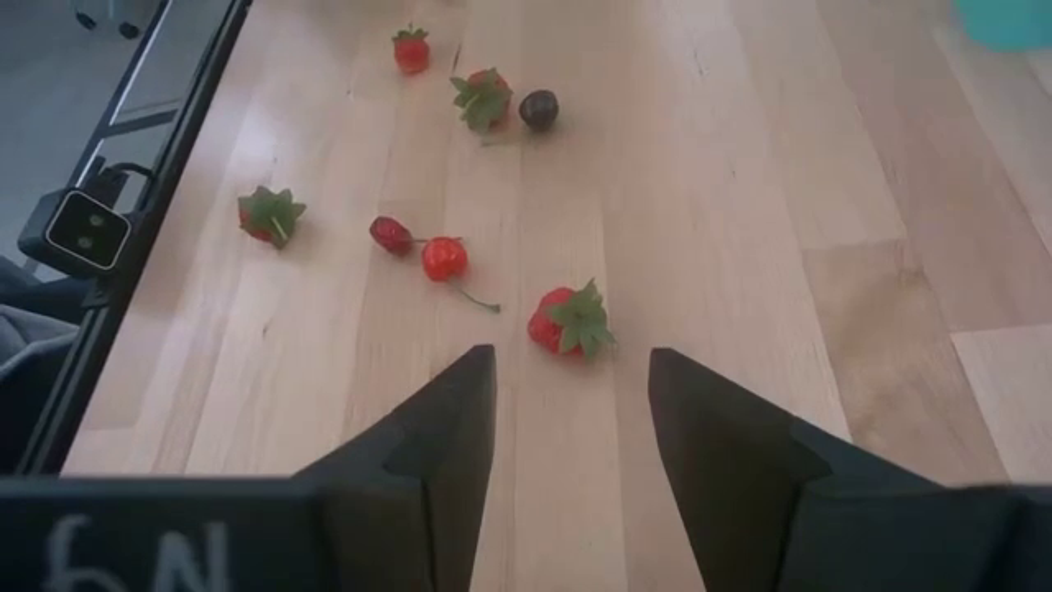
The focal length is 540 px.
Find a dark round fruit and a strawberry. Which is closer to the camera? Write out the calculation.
Dark round fruit: pixel (538, 107), depth: about 31.9 cm
Strawberry: pixel (567, 329), depth: about 23.9 cm
Depths: 23.9 < 31.9
Closer to the camera: strawberry
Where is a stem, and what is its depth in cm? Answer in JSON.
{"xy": [495, 306], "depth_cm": 28.4}
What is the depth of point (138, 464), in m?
0.298
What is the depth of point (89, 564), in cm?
3.5
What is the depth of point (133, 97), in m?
2.198
